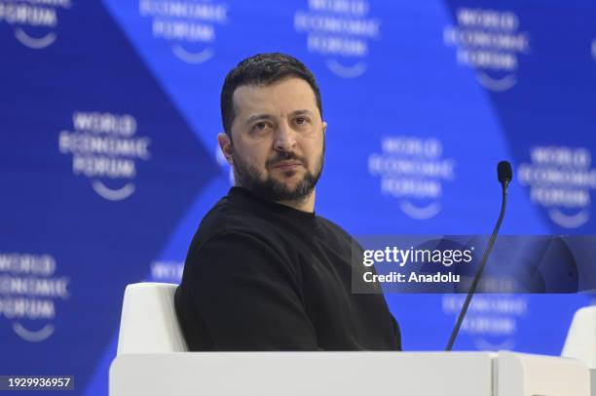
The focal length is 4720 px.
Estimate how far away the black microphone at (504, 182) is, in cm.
671.3
